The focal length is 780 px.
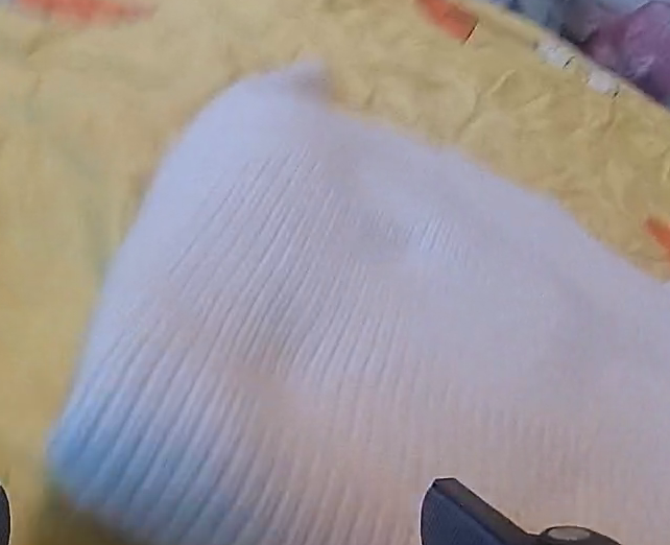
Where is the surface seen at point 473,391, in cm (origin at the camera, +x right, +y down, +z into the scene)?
(4.2, 3.5, 22.9)

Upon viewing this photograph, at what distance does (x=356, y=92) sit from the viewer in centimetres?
43.6

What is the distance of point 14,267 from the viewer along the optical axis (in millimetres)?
220

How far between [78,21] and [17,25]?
0.036 m

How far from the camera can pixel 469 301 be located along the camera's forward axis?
276 mm

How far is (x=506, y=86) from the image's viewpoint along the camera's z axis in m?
0.586

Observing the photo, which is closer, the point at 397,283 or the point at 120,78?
the point at 397,283

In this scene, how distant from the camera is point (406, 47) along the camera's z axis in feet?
1.771

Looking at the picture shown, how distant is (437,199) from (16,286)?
0.598 ft

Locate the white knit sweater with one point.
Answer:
[435, 361]

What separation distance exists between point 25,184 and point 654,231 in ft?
1.396

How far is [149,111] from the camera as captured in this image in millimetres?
314

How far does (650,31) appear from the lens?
6.562 ft

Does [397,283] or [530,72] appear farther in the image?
[530,72]

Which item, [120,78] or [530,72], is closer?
[120,78]

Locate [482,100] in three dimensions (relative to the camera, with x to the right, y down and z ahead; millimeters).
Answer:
(105, -120, 534)

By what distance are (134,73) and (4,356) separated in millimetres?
179

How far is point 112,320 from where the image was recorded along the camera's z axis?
179mm
